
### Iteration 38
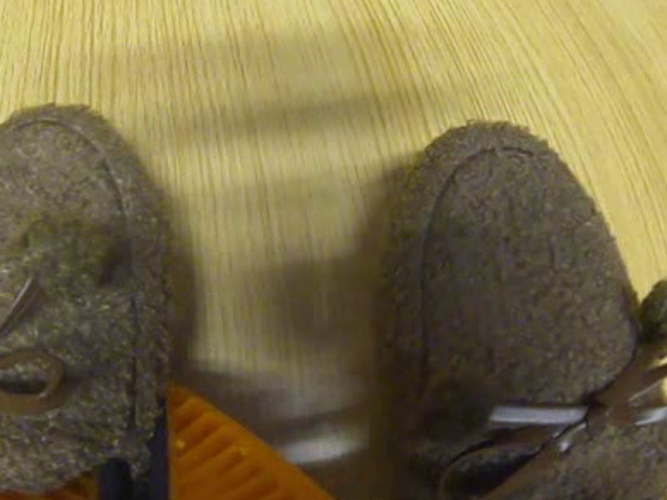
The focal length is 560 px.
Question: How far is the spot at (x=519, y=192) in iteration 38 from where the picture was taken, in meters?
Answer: The camera's distance to the spot at (x=519, y=192) in iteration 38 comes out to 0.149m.

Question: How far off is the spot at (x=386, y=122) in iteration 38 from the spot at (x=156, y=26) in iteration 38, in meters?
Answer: The estimated distance from the spot at (x=386, y=122) in iteration 38 to the spot at (x=156, y=26) in iteration 38 is 0.114m.


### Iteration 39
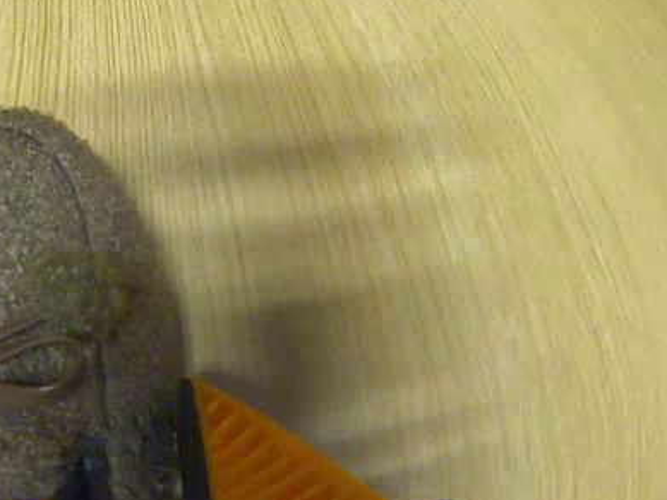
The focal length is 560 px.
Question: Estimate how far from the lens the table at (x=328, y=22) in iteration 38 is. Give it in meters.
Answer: The camera is separated from the table at (x=328, y=22) in iteration 38 by 0.234m.

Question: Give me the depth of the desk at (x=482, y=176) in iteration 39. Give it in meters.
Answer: The photo places the desk at (x=482, y=176) in iteration 39 at a depth of 0.222m.

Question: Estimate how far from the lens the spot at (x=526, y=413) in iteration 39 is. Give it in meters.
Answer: In camera coordinates, the spot at (x=526, y=413) in iteration 39 has a depth of 0.187m.

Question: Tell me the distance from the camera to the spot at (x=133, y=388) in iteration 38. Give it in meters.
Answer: Relative to the camera, the spot at (x=133, y=388) in iteration 38 sits at a depth of 0.115m.

